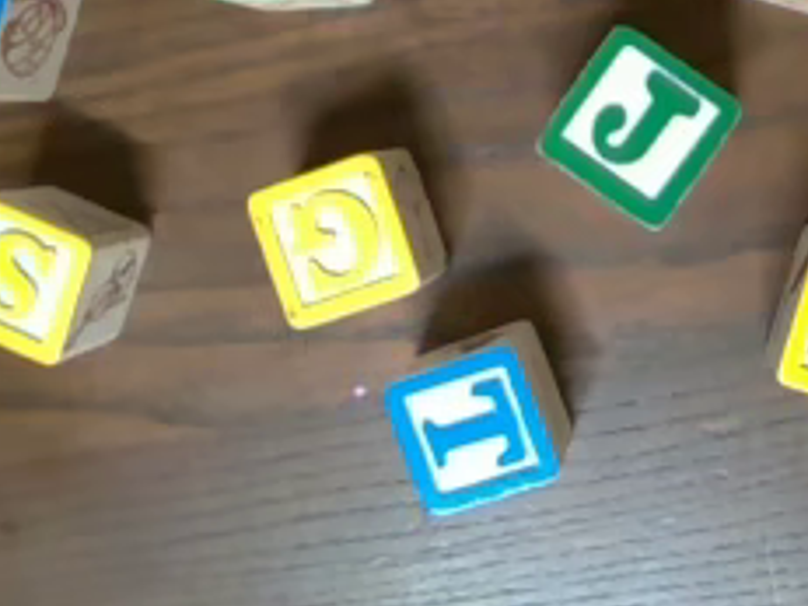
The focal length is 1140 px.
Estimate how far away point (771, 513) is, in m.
0.258
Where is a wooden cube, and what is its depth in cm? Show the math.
Position in the image: (50, 264)
Opposite edges: (19, 352), (71, 195)
Apparent size = sqrt((71 - 19)^2 + (352 - 195)^2) = 165 px
Actual size ≈ 3.7 cm
Distance from the camera = focal length * actual size / apparent size = 1140 * 3.7 / 165 = 25.6 cm
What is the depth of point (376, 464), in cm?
27.2
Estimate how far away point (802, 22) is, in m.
0.244
